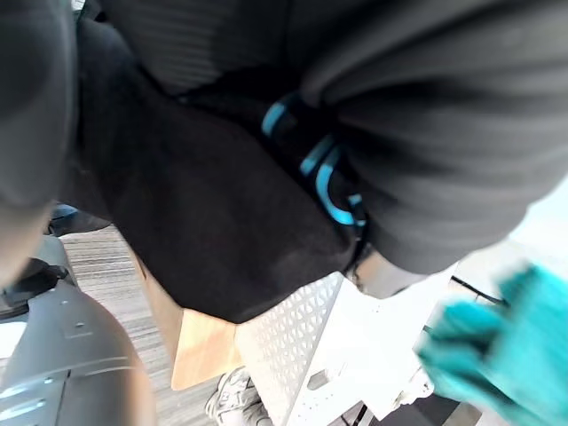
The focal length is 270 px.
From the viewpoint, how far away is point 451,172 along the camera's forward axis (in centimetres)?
5.3

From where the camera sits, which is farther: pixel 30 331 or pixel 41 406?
pixel 30 331

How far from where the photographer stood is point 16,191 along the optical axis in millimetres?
105

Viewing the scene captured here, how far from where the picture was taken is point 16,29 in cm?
5.9

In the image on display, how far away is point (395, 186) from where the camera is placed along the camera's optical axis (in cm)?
6.3

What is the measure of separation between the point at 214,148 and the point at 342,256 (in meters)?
0.051

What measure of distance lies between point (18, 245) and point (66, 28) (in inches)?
4.16

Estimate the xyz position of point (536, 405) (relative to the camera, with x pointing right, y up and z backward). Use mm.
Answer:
(149, -111, -161)

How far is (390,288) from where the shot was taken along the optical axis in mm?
98

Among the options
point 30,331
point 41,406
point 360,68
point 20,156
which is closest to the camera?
point 360,68

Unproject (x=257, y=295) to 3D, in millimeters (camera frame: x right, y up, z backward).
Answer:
(-11, -23, -84)

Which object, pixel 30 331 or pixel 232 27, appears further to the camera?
pixel 30 331

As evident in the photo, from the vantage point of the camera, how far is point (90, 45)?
0.269 feet

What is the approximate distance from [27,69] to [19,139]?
1.8 cm

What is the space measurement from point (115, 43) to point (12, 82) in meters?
0.029

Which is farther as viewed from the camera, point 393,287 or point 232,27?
point 393,287

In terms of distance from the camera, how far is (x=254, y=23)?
0.223ft

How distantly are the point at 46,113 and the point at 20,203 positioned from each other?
6.3 centimetres

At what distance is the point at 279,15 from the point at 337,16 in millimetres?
20

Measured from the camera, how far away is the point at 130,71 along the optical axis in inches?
2.90

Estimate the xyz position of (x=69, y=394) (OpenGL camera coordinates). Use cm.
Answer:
(-13.3, -10.3, -16.0)

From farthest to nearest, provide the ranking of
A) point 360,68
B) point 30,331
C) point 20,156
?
point 30,331, point 20,156, point 360,68

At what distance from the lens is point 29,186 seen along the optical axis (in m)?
0.109
